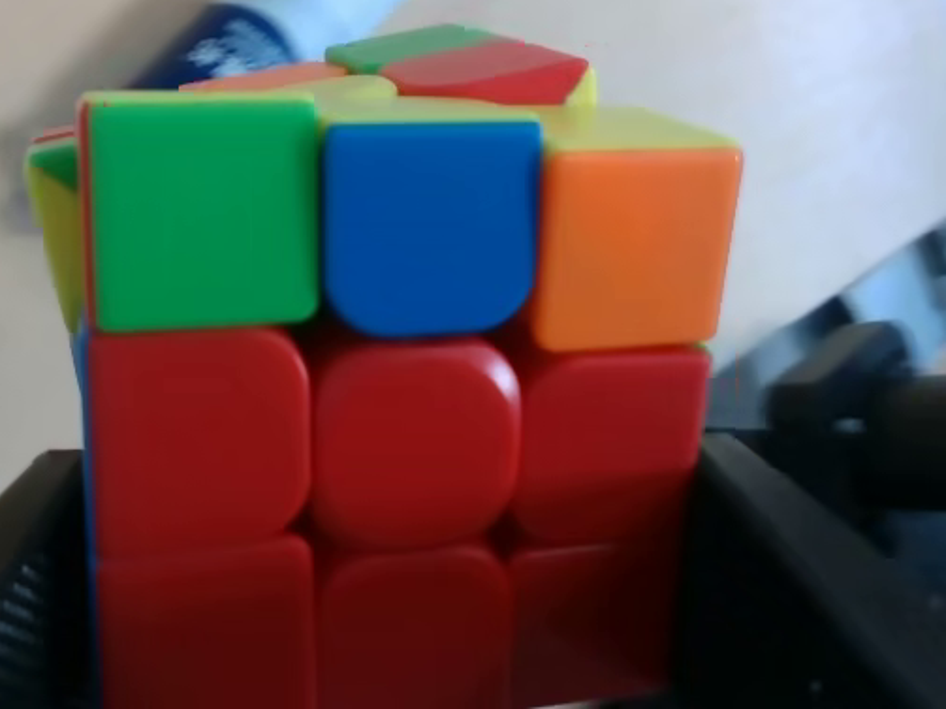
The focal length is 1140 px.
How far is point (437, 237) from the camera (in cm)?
8.3
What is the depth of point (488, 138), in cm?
8.3
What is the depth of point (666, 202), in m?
0.09
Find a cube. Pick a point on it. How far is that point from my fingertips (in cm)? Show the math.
Where the fingertips would meet: at (385, 526), depth ≈ 12.0 cm
Cube: at (200, 183), depth ≈ 8.0 cm
Ahead = object depth − fingertip depth = 8.0 − 12.0 = -4.0 cm
Right of the fingertips ≈ -1.4 cm
Down from the fingertips ≈ -3.3 cm
Total distance = √(ahead² + right² + down²) = √((-4.0)² + (-1.4)² + (-3.3)²) = 5.4 cm
